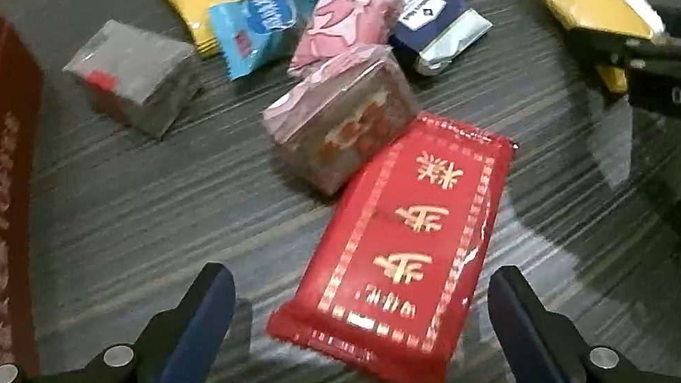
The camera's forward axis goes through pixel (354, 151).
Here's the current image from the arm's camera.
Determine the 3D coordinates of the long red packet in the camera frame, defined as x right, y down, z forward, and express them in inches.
(0.7, 1.0, 5.5)
